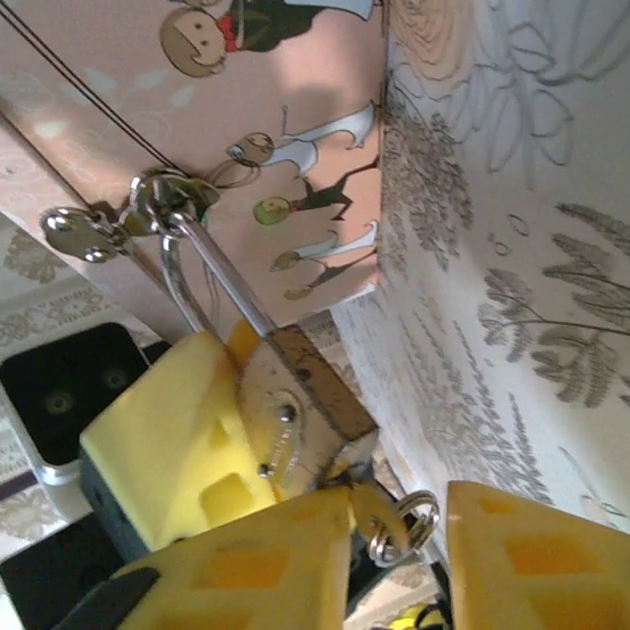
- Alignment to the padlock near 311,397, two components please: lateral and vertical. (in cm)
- Left by 1.4 cm, up by 2.3 cm.
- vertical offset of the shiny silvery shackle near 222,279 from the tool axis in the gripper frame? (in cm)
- Up by 3.4 cm.
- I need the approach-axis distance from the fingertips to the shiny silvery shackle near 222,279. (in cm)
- 2.7 cm.
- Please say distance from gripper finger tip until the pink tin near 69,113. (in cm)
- 9.1 cm.
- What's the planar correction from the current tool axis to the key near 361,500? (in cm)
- Left by 0.6 cm, up by 0.6 cm.
